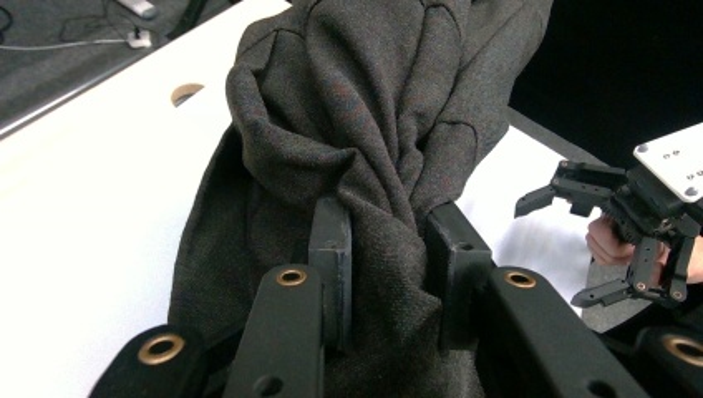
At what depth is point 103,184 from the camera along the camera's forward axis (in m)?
0.336

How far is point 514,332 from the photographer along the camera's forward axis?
0.197 feet

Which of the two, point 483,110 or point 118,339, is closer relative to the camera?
point 483,110

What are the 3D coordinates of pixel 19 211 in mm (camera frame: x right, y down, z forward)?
(-293, 11, 314)

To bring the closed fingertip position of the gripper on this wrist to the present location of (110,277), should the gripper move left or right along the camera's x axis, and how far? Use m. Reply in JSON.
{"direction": "left", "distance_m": 0.214}

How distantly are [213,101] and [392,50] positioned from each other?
35.5cm

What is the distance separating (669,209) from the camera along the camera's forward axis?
27.3 cm

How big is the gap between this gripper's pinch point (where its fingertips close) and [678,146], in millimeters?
283

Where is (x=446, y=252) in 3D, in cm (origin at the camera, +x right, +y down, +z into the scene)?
(2.1, 1.2, 7.9)

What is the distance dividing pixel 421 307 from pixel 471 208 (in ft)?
1.248

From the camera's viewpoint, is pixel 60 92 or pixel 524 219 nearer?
pixel 524 219

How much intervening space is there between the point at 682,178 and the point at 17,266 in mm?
512

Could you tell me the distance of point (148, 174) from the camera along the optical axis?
1.157 ft

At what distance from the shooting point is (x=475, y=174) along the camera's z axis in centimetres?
45.8

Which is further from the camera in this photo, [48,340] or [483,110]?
[48,340]

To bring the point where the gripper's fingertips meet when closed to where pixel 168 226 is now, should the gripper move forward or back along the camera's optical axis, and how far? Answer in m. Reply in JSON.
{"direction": "forward", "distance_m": 0.222}

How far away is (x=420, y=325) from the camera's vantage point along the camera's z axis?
0.253 ft

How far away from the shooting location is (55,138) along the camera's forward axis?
36.5cm

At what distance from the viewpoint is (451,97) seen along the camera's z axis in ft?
0.384

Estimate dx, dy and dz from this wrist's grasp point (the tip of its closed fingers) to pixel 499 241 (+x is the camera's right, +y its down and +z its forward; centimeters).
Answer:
(16.4, 4.2, 30.8)

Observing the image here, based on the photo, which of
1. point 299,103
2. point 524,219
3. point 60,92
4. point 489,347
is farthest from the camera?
point 60,92

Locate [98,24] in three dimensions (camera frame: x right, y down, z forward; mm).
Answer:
(-905, -628, 1277)

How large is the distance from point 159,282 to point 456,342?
0.302m

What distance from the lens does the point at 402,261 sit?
0.081 meters

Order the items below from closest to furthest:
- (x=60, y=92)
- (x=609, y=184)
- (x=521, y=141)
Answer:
(x=609, y=184) → (x=521, y=141) → (x=60, y=92)

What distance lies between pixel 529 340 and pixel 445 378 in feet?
0.107

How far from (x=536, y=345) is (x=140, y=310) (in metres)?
0.324
